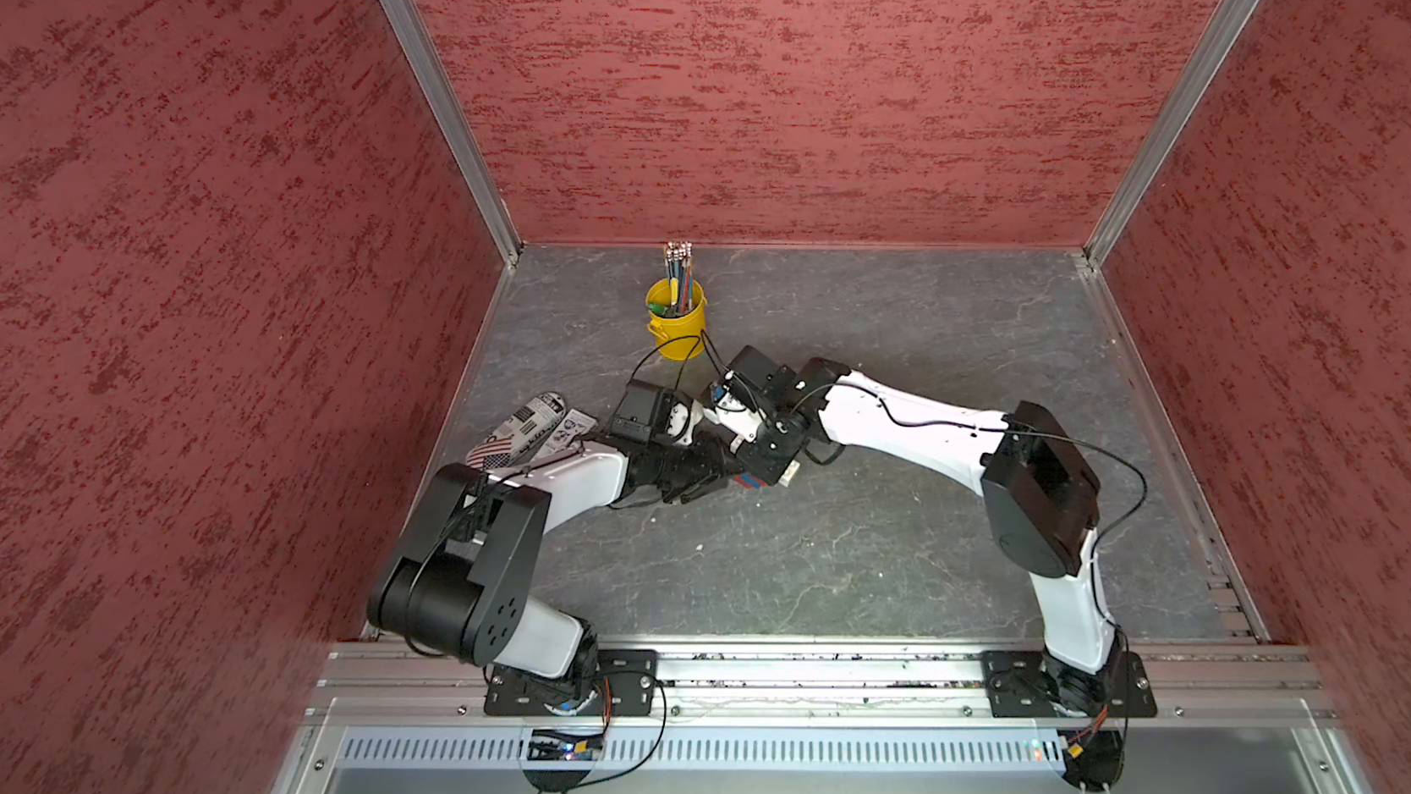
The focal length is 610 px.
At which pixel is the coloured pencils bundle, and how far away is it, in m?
(680, 267), 0.975 m
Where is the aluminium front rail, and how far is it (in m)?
(707, 687), 0.766 m
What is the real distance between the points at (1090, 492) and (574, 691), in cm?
58.8
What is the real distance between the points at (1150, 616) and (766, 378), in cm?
61.6
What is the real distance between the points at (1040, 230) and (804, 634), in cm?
87.8
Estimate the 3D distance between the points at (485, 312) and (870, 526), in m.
0.827
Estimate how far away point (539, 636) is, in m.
0.576
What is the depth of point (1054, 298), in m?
1.168
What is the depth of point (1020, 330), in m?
1.113
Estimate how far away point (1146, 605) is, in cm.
82.3
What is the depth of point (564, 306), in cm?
114.2
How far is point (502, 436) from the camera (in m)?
0.934
